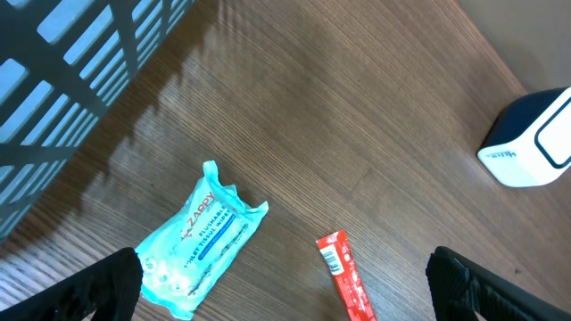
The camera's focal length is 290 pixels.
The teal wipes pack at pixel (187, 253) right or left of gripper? left
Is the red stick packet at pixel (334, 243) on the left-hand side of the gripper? no
